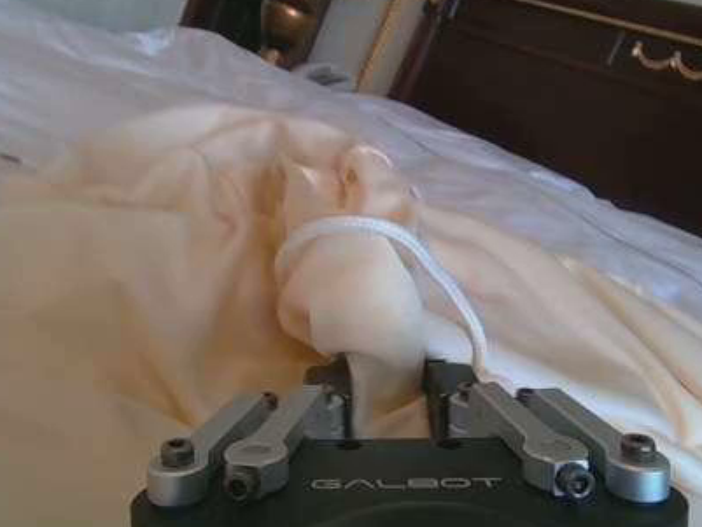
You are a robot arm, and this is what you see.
pixel (508,42) depth value (inches)	82
depth reading for pixel (701,289) (inches)	29
range to pixel (48,39) (inches)	39
farther one between pixel (454,189) and pixel (72,394)	pixel (454,189)
